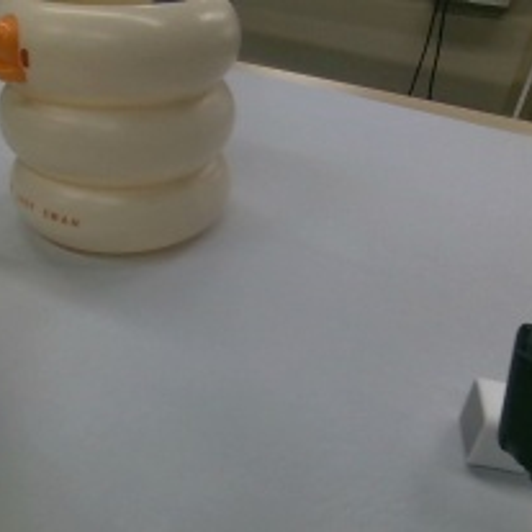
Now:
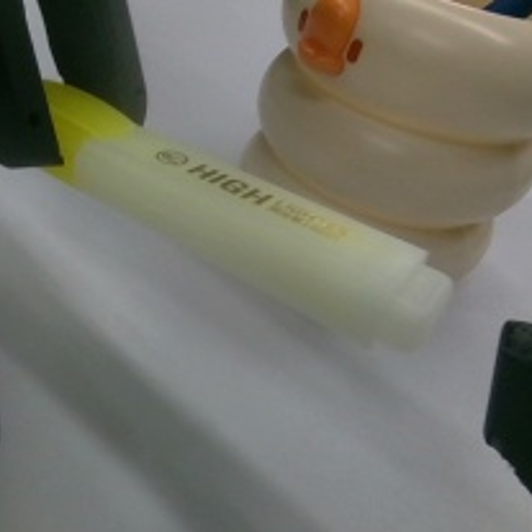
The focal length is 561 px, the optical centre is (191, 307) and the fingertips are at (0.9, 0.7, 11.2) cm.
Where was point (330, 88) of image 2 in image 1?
[32, 94]
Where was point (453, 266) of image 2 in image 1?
[195, 211]
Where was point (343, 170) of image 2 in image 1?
[67, 155]
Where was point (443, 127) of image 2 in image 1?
[122, 98]
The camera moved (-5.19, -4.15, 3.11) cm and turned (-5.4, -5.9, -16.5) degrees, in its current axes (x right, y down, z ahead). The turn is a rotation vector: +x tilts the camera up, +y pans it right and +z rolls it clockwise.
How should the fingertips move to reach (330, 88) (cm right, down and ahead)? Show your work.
Same point in image 1: (32, 94)
Lens distortion: small
With the camera's turn undone = (32, 94) rotated by (5.4, 5.9, 16.5) degrees = (162, 7)
Disparity in x = 162 - 330 = -168 px
Pixels from centre = 162 - 191 = -29 px
Depth = (focal length × move right - pixels from centre × move ahead) / disparity = (561 × (-5.19) - (-29) × 3.11) / (-168) = (-2911.59 - (-90.19)) / (-168) = -2821.4 / (-168) = 16.8 cm
Right of the camera = (x - centre x) × depth / focal length = (330 - 191) × 16.8 / 561 = 4.2 cm
Down from the camera = (y - centre y) × depth / focal length = (88 - 307) × 16.8 / 561 = -6.6 cm
From the fingertips = (right, down, depth) - fingertips = (4.2, -6.6, 16.8) - (0.9, 0.7, 11.2) = (3.3, -7.3, 5.6) cm
Between the fingers? no
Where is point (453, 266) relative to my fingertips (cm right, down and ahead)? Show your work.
Same point in image 1: (195, 211)
Lens distortion: small
With the camera's turn undone = (195, 211) rotated by (5.4, 5.9, 16.5) degrees = (289, 169)
Disparity in x = 289 - 453 = -164 px
Pixels from centre = 289 - 191 = 98 px
Depth = (focal length × move right - pixels from centre × move ahead) / disparity = (561 × (-5.19) - 98 × 3.11) / (-164) = (-2911.59 - 304.78) / (-164) = -3216.37 / (-164) = 19.6 cm
Right of the camera = (x - centre x) × depth / focal length = (453 - 191) × 19.6 / 561 = 9.2 cm
Down from the camera = (y - centre y) × depth / focal length = (266 - 307) × 19.6 / 561 = -1.4 cm
From the fingertips = (right, down, depth) - fingertips = (9.2, -1.4, 19.6) - (0.9, 0.7, 11.2) = (8.3, -2.1, 8.4) cm
Between the fingers? no
